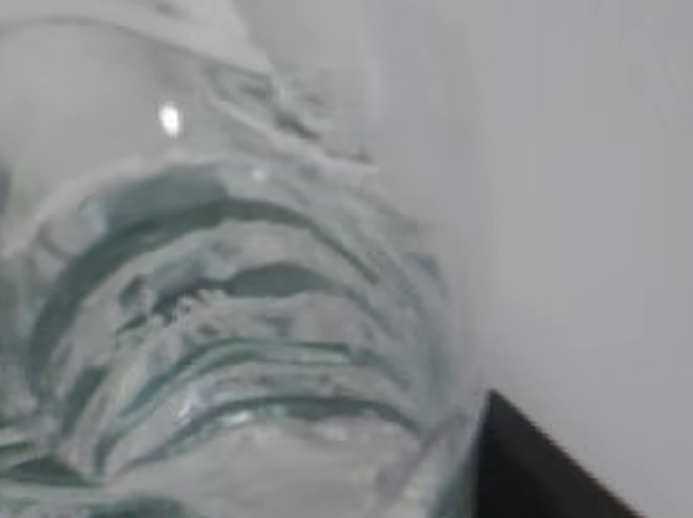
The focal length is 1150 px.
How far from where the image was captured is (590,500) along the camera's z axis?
3.84 inches

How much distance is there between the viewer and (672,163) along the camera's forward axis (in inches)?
14.70

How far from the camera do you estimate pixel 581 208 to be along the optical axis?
1.280 ft

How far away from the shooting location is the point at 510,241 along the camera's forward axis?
404 mm

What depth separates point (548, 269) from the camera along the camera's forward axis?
0.398 metres

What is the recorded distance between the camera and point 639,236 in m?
0.381

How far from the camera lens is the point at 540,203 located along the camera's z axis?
39.7 centimetres

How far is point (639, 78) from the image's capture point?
1.235 feet

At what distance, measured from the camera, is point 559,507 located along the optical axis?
0.095m
